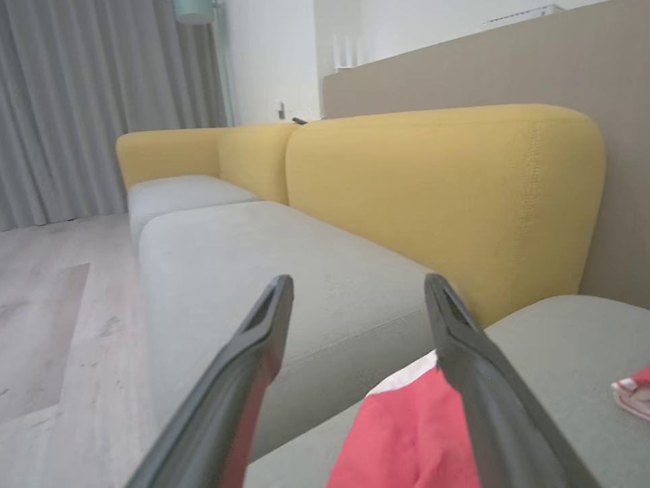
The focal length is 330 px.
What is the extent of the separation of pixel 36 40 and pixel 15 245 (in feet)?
4.925

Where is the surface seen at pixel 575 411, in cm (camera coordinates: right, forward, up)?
(23.7, 28.0, -15.8)

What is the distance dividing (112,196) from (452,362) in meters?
3.468

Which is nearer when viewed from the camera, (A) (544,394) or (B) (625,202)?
(A) (544,394)

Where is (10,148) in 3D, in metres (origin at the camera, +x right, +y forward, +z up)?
(-2.321, 2.586, 0.708)

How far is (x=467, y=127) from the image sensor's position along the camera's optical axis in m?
0.665

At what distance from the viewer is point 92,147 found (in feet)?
9.322

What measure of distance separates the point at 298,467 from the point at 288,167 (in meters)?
1.298

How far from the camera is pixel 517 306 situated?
24.64 inches

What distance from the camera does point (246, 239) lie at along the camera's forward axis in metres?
0.880

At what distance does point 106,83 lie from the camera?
2782 millimetres

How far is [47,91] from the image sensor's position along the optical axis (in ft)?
8.585

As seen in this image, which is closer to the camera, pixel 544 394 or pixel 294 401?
pixel 544 394

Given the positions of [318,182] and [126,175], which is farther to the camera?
[126,175]

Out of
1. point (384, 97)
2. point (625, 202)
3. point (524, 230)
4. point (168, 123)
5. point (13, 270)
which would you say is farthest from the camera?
point (168, 123)

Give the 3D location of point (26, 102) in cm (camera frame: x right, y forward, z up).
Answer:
(-219.4, 257.4, 104.3)

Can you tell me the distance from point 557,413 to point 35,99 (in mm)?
3526

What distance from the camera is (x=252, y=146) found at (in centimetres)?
173.8

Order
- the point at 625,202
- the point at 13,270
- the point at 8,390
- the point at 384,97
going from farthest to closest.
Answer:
the point at 13,270
the point at 384,97
the point at 8,390
the point at 625,202

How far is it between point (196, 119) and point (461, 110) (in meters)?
2.951

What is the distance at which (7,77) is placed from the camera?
248.3cm

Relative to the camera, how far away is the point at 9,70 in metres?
2.480

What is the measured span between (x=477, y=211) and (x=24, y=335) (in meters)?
1.506
